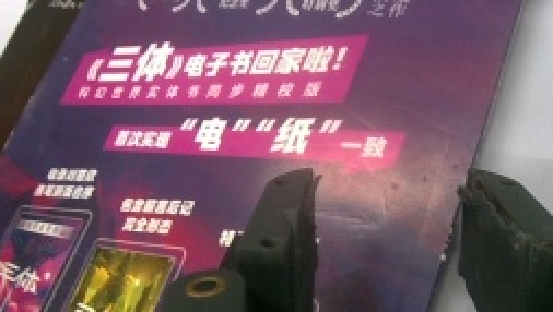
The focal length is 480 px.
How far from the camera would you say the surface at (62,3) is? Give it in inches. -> 10.1 in
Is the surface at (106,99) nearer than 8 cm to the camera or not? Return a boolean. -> false
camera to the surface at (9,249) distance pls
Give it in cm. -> 19.0 cm
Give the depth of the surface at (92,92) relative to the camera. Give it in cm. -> 20.2 cm
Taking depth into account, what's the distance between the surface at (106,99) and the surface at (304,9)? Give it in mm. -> 87 mm
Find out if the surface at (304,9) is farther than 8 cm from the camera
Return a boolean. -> true
